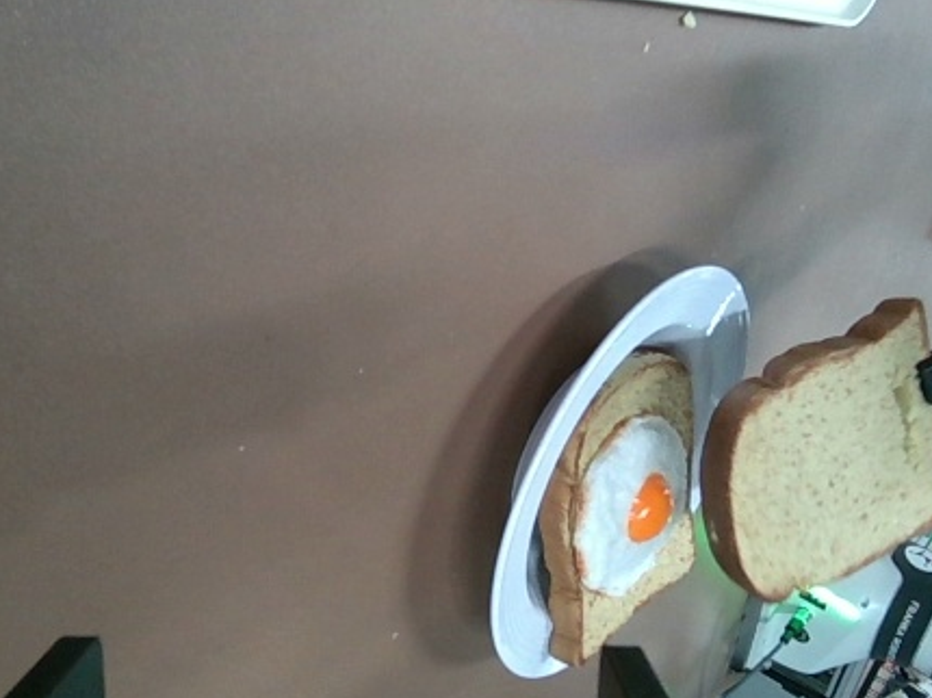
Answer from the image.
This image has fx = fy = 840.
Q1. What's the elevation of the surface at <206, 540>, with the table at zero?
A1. 0.0 centimetres

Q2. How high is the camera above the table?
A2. 18.2 centimetres

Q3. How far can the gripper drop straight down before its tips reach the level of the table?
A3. 9.8 centimetres

